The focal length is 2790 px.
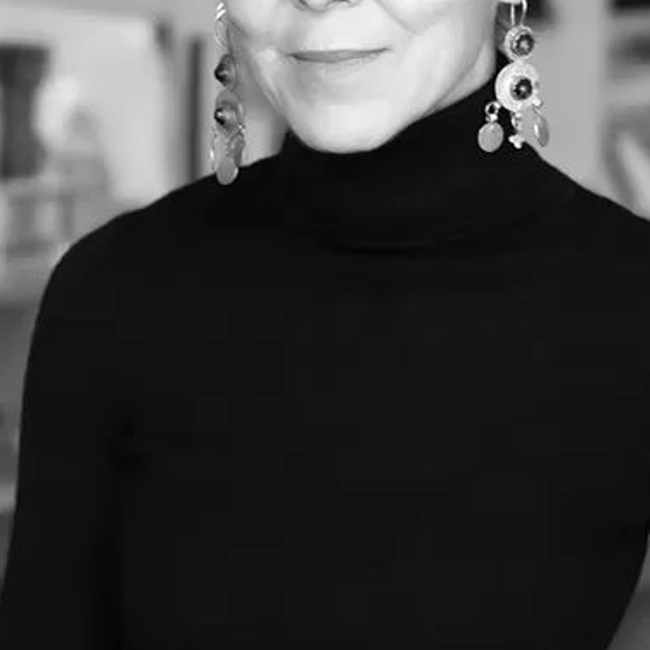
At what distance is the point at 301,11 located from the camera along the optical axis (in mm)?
1274

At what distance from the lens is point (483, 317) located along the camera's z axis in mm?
1330

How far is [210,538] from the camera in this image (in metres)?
1.31

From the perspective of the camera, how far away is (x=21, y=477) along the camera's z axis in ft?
4.38

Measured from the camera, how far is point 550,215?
1.36 meters

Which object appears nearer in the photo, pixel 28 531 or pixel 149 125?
pixel 28 531

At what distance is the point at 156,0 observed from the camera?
2759 mm

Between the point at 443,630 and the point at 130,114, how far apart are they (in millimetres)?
1495

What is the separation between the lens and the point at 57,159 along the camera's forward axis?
8.91 ft

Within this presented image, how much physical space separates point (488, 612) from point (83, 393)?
22 cm

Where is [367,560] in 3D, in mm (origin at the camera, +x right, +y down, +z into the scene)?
(20, 110, 1301)

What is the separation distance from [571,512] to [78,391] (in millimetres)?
240

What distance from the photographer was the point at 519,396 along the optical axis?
132 cm

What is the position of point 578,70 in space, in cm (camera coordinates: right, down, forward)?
(28, -29, 312)

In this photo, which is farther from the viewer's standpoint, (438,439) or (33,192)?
(33,192)

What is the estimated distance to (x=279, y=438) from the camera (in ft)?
4.31

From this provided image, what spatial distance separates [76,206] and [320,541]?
4.76 feet

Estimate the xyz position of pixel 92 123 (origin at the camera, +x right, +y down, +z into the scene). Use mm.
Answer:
(-227, -197, 2729)

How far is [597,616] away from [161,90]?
1.43 meters

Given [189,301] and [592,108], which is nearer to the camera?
[189,301]

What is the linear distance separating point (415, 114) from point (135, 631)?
28 centimetres
